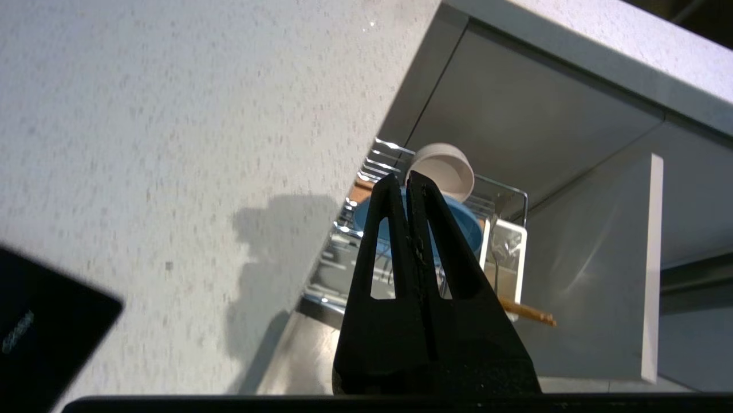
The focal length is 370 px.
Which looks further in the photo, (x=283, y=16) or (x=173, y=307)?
(x=283, y=16)

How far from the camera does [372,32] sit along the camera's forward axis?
353 mm

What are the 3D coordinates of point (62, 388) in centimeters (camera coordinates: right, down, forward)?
(-18.2, 10.5, 22.1)

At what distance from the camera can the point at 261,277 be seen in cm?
25.9

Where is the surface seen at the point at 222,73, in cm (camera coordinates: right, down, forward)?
(-11.8, -11.5, 30.4)

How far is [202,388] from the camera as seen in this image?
23.2cm

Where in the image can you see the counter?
(172, 143)

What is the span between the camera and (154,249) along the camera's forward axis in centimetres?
25.4

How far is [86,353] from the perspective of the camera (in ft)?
0.747

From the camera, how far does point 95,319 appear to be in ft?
0.768

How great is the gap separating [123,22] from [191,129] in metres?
0.116

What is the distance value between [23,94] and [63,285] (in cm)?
15.7

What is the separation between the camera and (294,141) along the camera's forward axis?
303 mm

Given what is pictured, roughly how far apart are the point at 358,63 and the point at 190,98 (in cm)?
14.8

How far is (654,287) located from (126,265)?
0.535 m

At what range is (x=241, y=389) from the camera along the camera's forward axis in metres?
0.236
